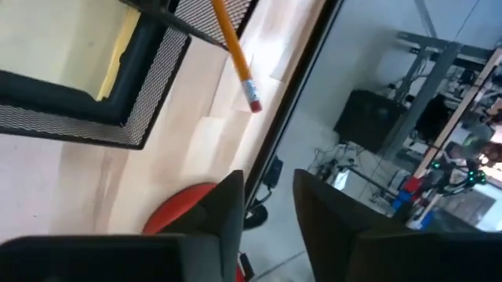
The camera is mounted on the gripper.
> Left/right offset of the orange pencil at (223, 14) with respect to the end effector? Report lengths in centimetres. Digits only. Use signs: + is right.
-2.7
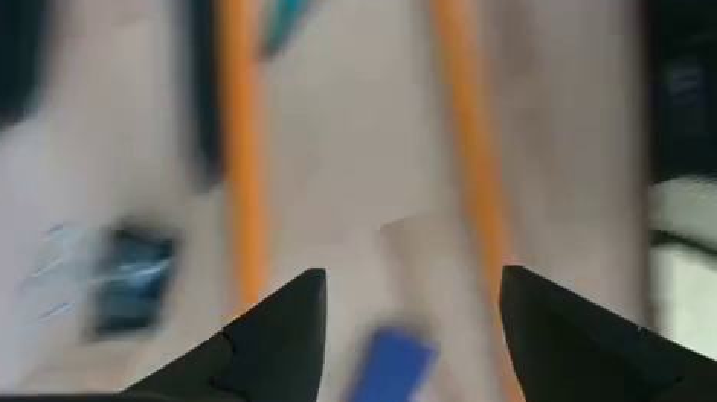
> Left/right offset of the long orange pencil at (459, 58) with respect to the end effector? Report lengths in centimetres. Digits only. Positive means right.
1.4
